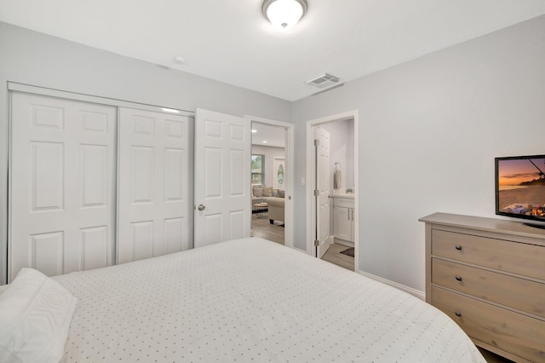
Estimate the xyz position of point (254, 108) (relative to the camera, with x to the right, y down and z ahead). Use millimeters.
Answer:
(-265, -1052, 3348)

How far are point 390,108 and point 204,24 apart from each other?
2.07m

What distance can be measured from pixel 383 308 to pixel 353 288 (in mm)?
206

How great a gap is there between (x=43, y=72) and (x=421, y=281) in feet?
13.1

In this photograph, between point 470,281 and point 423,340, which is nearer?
point 423,340

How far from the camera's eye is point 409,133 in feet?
8.14

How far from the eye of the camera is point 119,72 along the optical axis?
7.64 feet

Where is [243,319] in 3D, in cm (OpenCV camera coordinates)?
(-13, 62, 104)

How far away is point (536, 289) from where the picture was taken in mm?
1450

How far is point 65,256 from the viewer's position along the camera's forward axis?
208cm

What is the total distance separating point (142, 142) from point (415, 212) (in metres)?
2.96

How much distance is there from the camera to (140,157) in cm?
243

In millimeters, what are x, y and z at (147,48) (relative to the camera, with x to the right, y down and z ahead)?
(-1189, -1270, 2209)

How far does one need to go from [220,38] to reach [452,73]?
217 centimetres

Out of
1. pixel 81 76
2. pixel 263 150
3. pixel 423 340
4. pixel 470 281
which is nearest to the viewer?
pixel 423 340

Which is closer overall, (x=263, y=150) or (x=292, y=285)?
(x=292, y=285)

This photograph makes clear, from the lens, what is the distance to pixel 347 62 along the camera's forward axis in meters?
2.50

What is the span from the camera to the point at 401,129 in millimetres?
2537

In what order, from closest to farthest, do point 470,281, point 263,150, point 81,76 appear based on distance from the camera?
point 470,281
point 81,76
point 263,150

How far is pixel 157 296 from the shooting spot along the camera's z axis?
1236 mm

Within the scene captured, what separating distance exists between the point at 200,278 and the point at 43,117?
1982mm

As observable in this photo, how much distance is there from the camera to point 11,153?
1.87m
